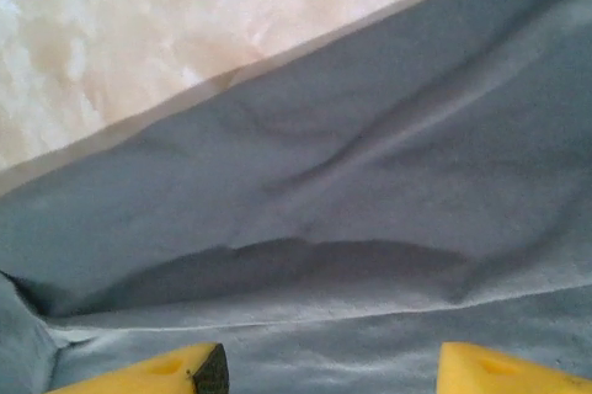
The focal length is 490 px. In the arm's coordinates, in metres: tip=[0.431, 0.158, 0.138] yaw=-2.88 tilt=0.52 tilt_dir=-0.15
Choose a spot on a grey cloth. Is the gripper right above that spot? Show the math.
Grey cloth: at (489, 169)
Spot straight below the gripper: (468, 203)
Gap right in the picture ≈ 0.007 m
Gap up in the picture ≈ 0.015 m
Picture right, in the arm's axes = (cos(yaw), sin(yaw)) = (cos(-2.88), sin(-2.88)) = (-0.966, -0.259)
Picture up, in the arm's axes = (-sin(yaw), cos(yaw)) = (0.259, -0.966)
Move = gap right × picture right + gap up × picture up = 0.007 × (-0.966, -0.259) + 0.015 × (0.259, -0.966) = (-0.003, -0.016) m
Goal = tip + move = (0.431, 0.158) + (-0.003, -0.016) = (0.428, 0.142) m
Distance to move = √((-0.003)² + (-0.016)²) = 0.016 m
Lined up (within 0.02 m)? 0.016 < 0.02, so yes
